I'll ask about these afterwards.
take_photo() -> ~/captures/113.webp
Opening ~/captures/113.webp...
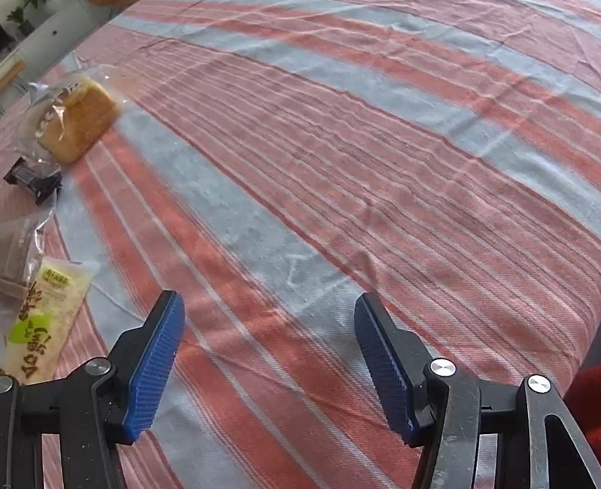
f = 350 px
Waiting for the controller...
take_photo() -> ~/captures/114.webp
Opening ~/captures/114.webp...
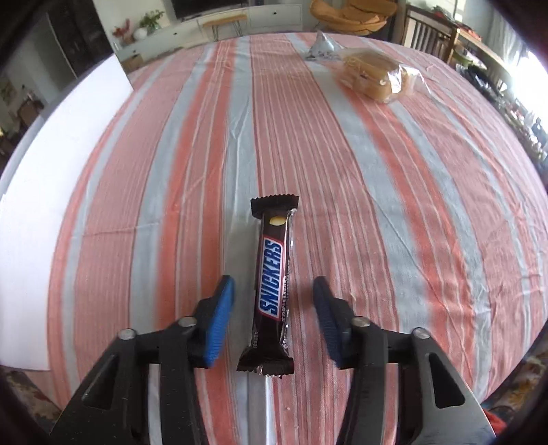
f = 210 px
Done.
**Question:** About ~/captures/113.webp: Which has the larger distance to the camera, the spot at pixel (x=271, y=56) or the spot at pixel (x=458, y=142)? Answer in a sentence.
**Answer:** I'd go with the spot at pixel (x=271, y=56).

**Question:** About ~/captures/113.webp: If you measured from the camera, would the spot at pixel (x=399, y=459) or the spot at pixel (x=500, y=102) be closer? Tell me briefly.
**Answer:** The spot at pixel (x=399, y=459), it seems.

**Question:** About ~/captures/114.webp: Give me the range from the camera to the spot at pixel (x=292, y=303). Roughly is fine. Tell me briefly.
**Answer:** 5 in, roughly.

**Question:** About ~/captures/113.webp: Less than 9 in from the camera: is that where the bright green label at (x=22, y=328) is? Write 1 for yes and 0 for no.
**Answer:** 1

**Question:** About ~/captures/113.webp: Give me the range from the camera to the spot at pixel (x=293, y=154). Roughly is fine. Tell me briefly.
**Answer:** Maybe 7 in.

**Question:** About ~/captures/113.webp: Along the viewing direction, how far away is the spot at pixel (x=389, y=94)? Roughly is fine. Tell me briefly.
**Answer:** About 7 in.

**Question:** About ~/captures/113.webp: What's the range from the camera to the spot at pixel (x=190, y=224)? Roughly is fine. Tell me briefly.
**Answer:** 7 in.

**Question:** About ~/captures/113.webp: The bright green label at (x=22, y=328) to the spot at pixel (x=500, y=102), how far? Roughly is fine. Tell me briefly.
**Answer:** 12 in

